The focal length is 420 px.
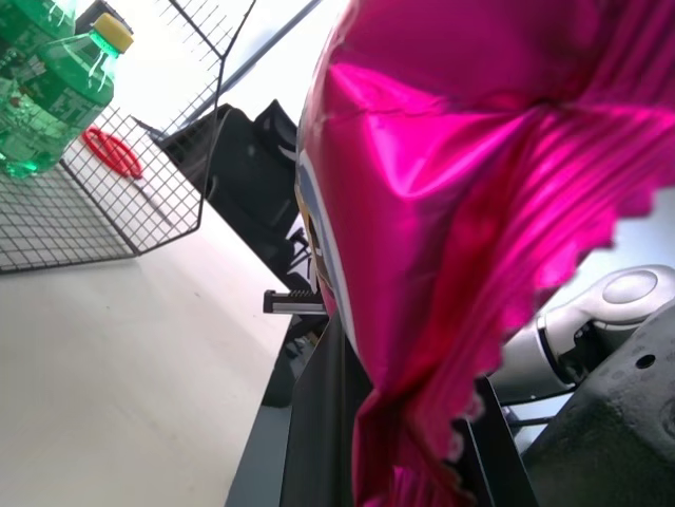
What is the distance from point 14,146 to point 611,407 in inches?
18.09

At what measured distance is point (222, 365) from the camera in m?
0.43

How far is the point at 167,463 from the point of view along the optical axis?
279 millimetres

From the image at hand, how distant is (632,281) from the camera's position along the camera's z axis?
0.956 ft

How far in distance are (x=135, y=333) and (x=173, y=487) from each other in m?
0.13

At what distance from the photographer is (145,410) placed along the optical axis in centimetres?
29.6

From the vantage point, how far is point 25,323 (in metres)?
0.26

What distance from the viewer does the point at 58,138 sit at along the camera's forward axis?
1.132 ft

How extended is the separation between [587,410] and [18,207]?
17.10 inches

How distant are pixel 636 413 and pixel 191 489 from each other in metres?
0.27

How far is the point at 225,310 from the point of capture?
20.61 inches

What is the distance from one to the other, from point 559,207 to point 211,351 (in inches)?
16.56

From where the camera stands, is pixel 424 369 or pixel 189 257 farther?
pixel 189 257

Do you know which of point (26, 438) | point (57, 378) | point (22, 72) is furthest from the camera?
point (22, 72)

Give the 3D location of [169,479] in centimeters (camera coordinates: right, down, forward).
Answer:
(-11.1, 14.6, 27.1)

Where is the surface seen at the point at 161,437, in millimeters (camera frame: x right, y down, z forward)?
(-124, 127, 291)

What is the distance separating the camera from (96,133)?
55.0 centimetres

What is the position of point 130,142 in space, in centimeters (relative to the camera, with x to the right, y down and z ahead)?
(-33.0, -18.3, 65.6)

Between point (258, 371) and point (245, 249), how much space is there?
335 mm

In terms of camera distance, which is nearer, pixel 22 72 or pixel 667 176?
pixel 667 176

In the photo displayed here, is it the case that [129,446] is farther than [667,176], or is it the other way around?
[129,446]

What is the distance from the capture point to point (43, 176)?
39.4 centimetres

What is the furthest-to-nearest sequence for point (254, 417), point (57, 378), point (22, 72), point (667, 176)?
point (254, 417) → point (22, 72) → point (57, 378) → point (667, 176)
